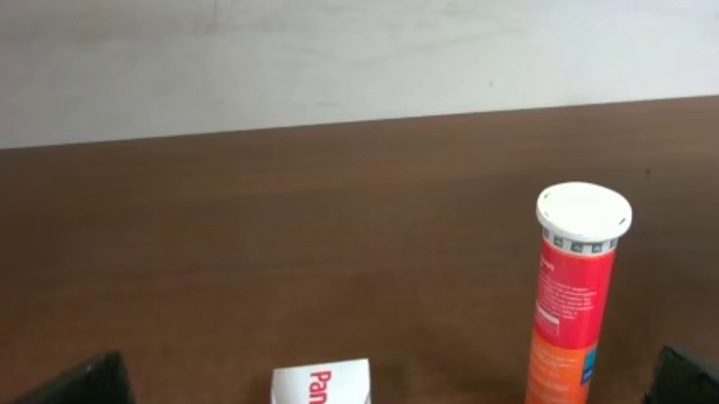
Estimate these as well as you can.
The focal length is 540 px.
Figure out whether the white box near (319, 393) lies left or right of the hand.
left
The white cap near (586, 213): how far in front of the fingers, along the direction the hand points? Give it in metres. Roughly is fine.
0.10
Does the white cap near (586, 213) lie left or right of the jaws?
right
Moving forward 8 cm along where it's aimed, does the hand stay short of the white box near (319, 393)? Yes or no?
yes
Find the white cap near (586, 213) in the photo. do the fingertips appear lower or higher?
lower
